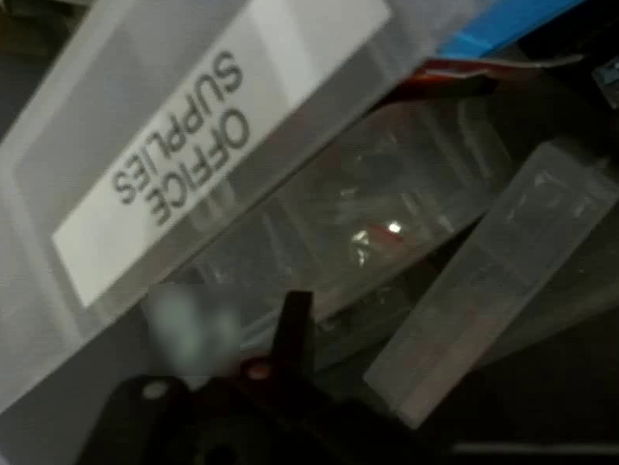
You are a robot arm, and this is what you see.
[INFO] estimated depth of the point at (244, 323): 186 mm
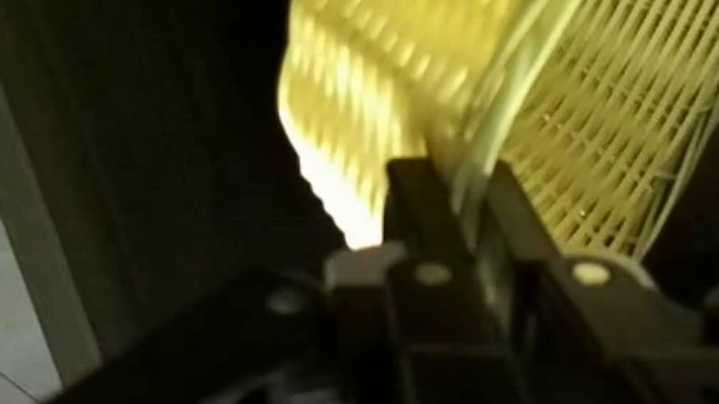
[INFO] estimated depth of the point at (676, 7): 243 mm
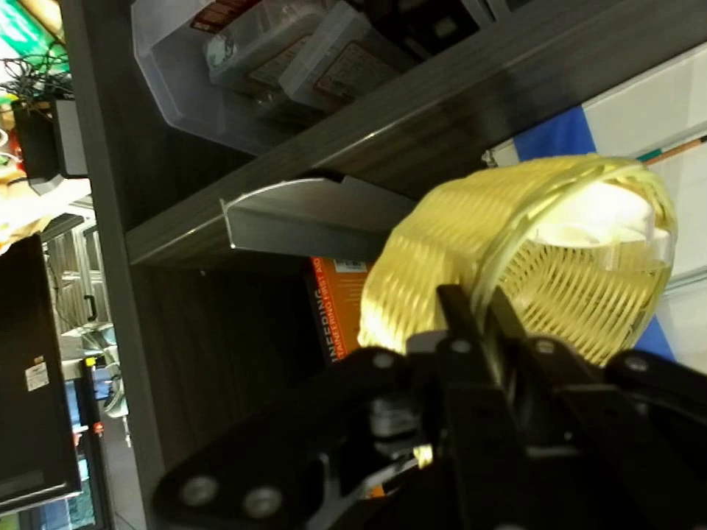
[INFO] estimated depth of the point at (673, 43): 295 mm
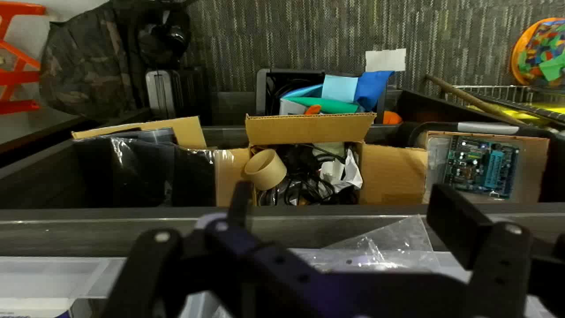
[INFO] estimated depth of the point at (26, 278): 314 mm
